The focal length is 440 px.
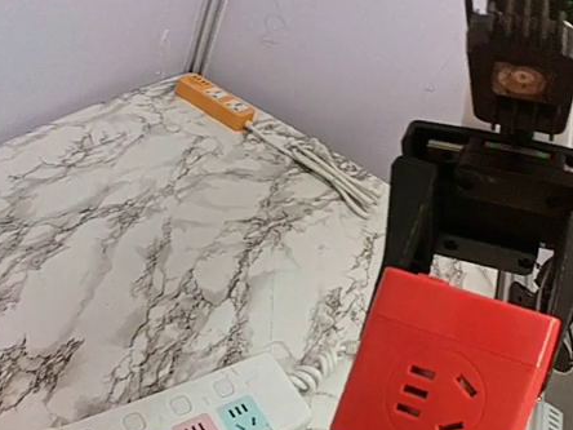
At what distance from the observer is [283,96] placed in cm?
83.8

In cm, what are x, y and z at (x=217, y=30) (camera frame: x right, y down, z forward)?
(-14.6, -38.0, 84.2)

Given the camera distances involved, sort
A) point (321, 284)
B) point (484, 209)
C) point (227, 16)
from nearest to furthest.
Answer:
point (484, 209)
point (321, 284)
point (227, 16)

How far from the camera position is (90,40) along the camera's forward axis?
60.2 centimetres

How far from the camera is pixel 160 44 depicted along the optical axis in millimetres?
757

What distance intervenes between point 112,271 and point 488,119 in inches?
15.84

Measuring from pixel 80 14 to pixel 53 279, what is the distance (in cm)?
39.4

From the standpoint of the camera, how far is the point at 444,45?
65.3 cm

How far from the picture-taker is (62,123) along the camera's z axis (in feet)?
1.978

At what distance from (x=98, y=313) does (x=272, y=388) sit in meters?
0.185

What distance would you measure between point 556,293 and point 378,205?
1.862 ft

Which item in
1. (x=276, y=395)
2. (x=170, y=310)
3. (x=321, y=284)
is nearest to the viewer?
(x=276, y=395)

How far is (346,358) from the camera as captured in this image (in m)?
0.448

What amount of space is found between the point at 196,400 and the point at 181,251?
201mm

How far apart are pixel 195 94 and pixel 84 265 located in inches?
16.29

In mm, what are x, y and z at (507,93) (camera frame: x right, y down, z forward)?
(73, -42, 129)

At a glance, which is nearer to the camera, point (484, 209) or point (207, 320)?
point (484, 209)

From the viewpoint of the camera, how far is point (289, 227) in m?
0.583

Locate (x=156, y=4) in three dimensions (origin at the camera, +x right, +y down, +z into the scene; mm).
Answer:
(-231, -368, 685)

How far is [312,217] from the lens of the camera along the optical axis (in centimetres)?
61.8

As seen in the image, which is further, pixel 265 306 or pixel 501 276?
pixel 501 276

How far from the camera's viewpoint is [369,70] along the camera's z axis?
73.5 centimetres
